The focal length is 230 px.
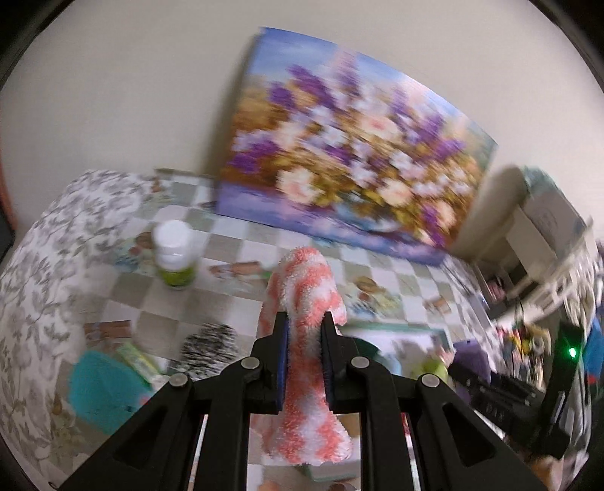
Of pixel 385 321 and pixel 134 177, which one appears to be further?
pixel 134 177

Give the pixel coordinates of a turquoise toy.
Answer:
[101, 393]

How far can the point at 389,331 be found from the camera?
1.233ft

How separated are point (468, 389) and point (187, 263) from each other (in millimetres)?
368

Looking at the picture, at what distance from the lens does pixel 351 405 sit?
6.5 centimetres

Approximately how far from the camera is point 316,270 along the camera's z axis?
13.2cm

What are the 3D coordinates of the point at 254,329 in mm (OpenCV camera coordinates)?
(-68, 103, 326)

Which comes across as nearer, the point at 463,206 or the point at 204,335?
the point at 204,335

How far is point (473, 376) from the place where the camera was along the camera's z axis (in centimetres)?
16.2

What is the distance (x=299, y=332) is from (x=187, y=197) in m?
0.465

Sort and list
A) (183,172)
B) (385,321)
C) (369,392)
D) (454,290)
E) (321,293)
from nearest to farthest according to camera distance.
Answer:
(369,392)
(321,293)
(385,321)
(183,172)
(454,290)

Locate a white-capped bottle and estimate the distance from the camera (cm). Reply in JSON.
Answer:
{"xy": [174, 255], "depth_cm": 26.7}

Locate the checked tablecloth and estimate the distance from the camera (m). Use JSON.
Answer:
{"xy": [241, 298], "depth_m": 0.353}

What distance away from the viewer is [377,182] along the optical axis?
1.433 ft

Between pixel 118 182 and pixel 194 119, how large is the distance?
253mm

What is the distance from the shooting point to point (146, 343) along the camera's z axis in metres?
0.255

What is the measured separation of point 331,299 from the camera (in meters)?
0.120

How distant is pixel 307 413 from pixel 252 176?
409mm

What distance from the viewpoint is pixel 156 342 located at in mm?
262

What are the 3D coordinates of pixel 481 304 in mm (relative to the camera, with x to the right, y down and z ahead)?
(502, 125, 494)

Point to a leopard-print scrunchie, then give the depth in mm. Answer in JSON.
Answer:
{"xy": [207, 346], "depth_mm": 257}

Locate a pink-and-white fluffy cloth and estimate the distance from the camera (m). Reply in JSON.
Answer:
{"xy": [302, 335], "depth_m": 0.105}
